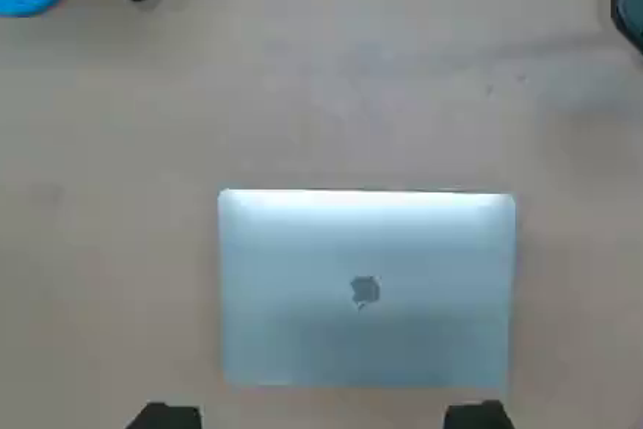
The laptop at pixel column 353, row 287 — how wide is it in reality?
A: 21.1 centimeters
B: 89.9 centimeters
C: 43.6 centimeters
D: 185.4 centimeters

A

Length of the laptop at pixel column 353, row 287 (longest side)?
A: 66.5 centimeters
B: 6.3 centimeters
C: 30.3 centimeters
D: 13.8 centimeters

C

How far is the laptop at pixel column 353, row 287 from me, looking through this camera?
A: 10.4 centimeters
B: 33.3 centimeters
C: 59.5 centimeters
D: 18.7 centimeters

C

